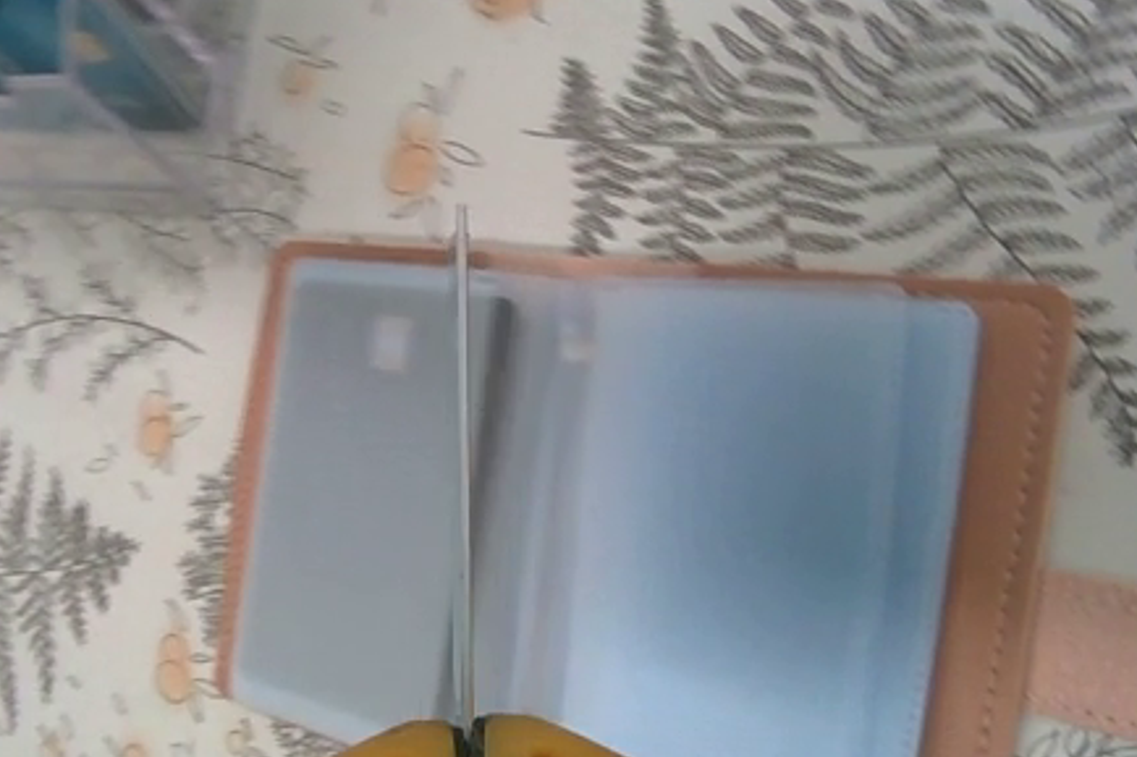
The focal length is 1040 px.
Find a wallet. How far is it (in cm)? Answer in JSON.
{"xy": [758, 525], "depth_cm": 17.0}
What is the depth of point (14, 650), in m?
0.282
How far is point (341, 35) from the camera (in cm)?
23.5
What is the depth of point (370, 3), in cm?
23.1
